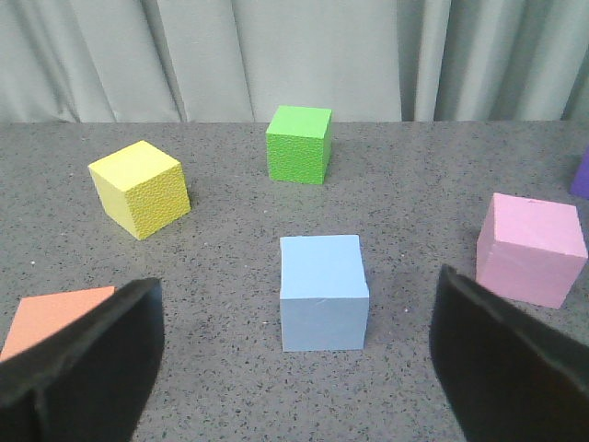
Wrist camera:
From the image, the width of the yellow cube is estimated at 8.9 cm.
